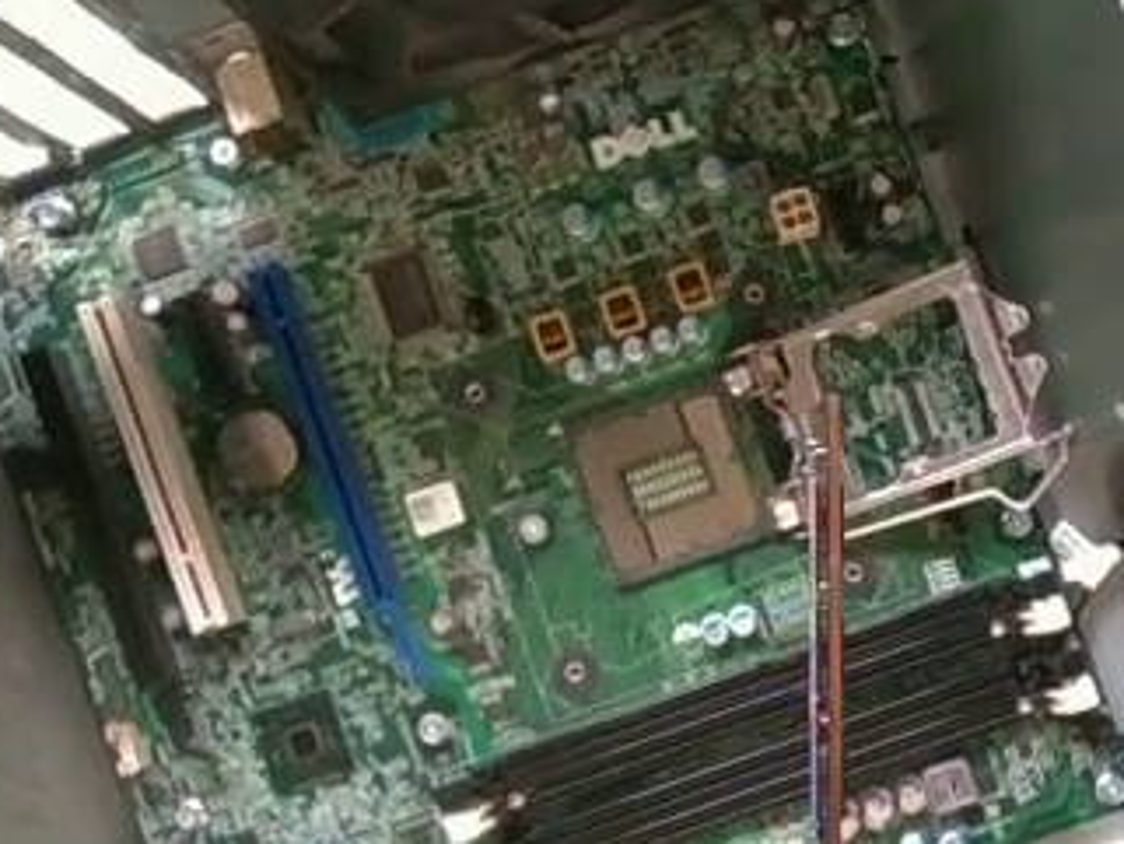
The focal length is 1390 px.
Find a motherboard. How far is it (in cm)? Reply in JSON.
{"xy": [393, 418], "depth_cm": 35.0}
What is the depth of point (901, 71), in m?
0.35
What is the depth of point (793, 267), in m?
0.35
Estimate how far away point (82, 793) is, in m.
0.34
